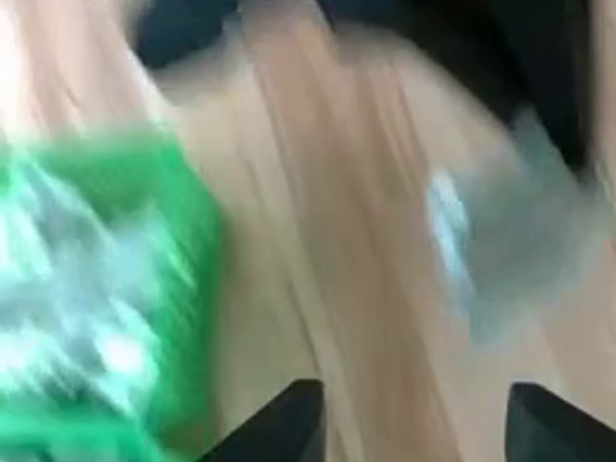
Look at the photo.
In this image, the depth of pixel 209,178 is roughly 358mm.
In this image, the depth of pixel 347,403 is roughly 299mm.
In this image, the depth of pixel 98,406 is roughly 302mm.
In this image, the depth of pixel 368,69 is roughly 336mm.
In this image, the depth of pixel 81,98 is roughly 406mm.
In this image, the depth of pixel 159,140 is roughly 298mm.
